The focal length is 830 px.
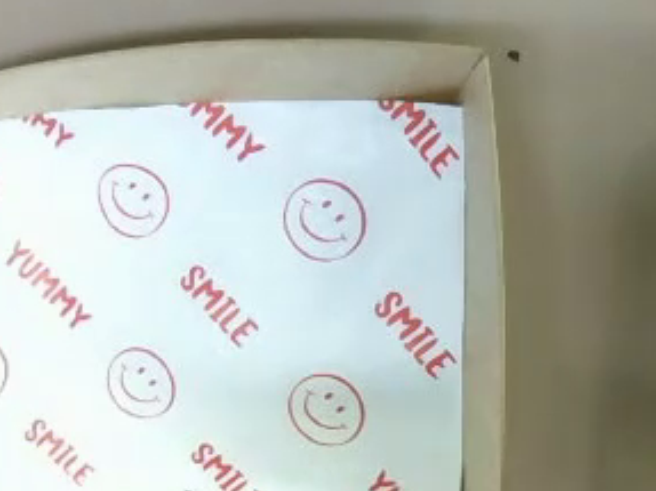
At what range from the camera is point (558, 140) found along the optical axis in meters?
0.162

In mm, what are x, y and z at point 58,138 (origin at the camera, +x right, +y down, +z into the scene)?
(-63, -25, 186)

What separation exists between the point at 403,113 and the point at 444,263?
0.033 metres

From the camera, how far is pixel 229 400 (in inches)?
7.56

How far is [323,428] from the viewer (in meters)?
0.188

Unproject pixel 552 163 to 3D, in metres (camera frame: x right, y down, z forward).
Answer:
(0.045, -0.017, 0.163)

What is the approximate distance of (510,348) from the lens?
0.567 ft

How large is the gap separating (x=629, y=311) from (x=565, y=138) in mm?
39

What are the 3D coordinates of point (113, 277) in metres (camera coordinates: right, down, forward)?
(-0.051, 0.007, 0.193)

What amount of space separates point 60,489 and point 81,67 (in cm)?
11.1

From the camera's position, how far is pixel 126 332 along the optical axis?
0.639 ft

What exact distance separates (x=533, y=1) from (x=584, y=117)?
0.026 m

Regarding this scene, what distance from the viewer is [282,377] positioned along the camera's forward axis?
188mm

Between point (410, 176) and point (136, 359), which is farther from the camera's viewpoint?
point (136, 359)

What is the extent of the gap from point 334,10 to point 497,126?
4.1 centimetres

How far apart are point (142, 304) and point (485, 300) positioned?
0.080 m

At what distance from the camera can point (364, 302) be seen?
17.9 cm

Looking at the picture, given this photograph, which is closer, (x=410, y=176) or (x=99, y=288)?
(x=410, y=176)

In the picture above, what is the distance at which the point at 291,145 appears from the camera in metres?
0.175

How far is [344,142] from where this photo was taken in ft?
0.563
